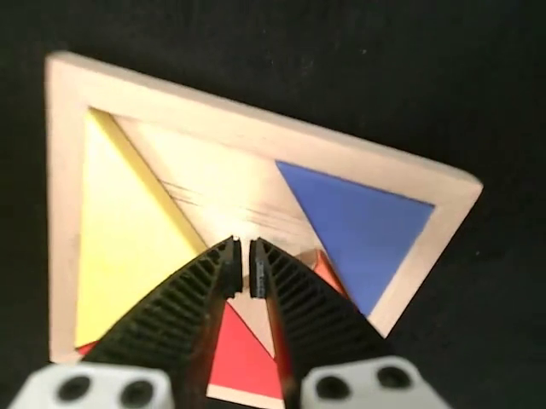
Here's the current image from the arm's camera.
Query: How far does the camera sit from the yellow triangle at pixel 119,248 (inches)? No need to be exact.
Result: 5
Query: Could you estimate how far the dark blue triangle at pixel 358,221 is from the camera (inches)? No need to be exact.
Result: 5
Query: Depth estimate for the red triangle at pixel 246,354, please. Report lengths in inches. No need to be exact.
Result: 6
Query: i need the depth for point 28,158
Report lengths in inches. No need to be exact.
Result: 5
